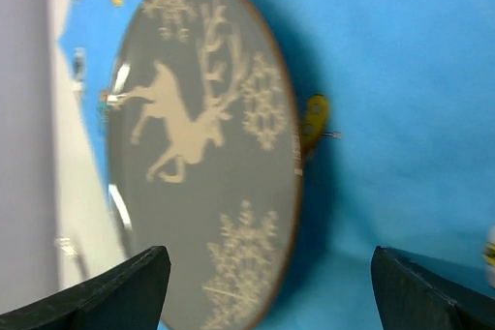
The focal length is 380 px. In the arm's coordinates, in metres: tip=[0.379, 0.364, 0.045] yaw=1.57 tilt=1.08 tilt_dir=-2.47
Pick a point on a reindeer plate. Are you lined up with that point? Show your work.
Reindeer plate: pixel (205, 150)
Spot straight below the gripper: (324, 244)
Error right in the image ≈ -0.084 m
Error up in the image ≈ 0.044 m
Image right, in the arm's axes = (cos(yaw), sin(yaw)) = (cos(1.57), sin(1.57)) = (0.001, 1.000)
Image up, in the arm's axes = (-sin(yaw), cos(yaw)) = (-1.000, 0.001)
Move = error right × image right + error up × image up = -0.084 × (0.001, 1.000) + 0.044 × (-1.000, 0.001) = (-0.044, -0.084) m
New position = tip + move = (0.379, 0.364) + (-0.044, -0.084) = (0.335, 0.280) m
Distance to move = √((-0.044)² + (-0.084)²) = 0.095 m
Lined up (within 0.02 m)? 0.095 ≥ 0.02, so no
